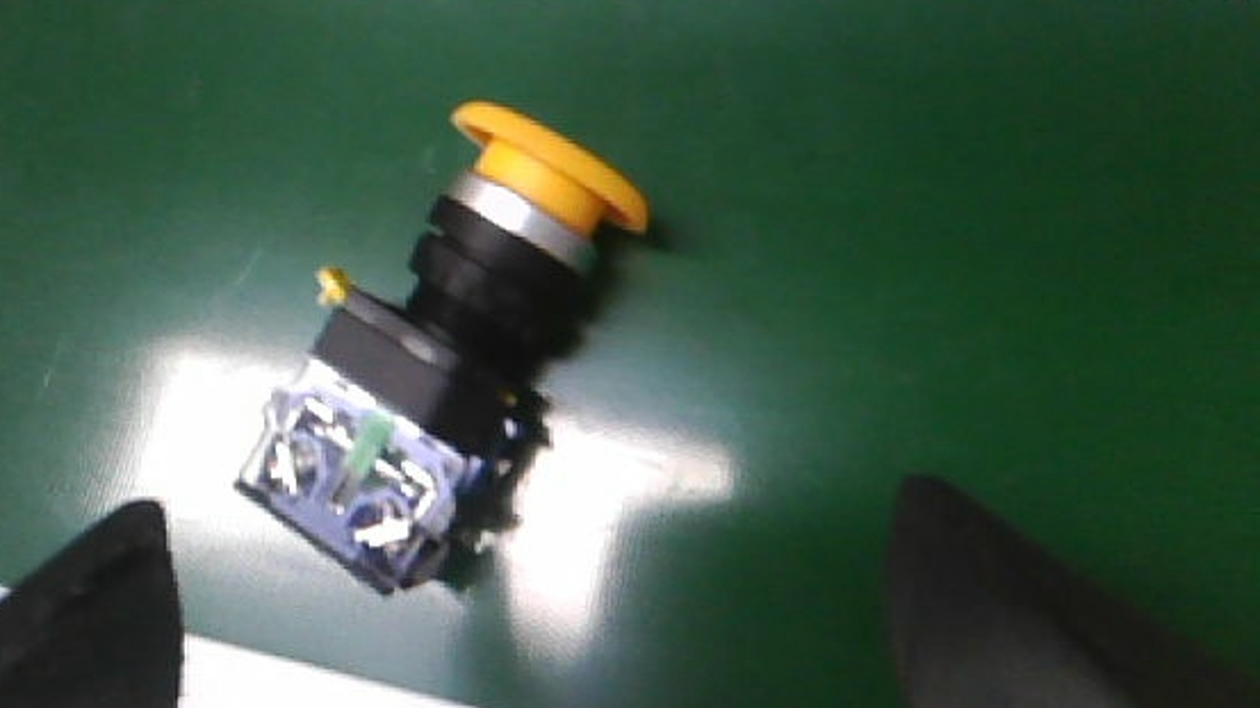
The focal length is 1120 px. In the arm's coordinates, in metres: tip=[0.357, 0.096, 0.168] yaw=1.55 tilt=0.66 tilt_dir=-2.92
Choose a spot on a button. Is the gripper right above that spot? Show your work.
Button: at (452, 351)
Spot straight below the gripper: (644, 582)
Gap right in the image ≈ -0.025 m
Gap up in the image ≈ 0.035 m
Image right, in the arm's axes = (cos(yaw), sin(yaw)) = (cos(1.55), sin(1.55)) = (0.021, 1.000)
Image up, in the arm's axes = (-sin(yaw), cos(yaw)) = (-1.000, 0.021)
Move = gap right × image right + gap up × image up = -0.025 × (0.021, 1.000) + 0.035 × (-1.000, 0.021) = (-0.036, -0.024) m
Target = tip + move = (0.357, 0.096) + (-0.036, -0.024) = (0.321, 0.072) m
Distance to move = √((-0.036)² + (-0.024)²) = 0.043 m
Lined up (within 0.02 m)? 0.043 ≥ 0.02, so no
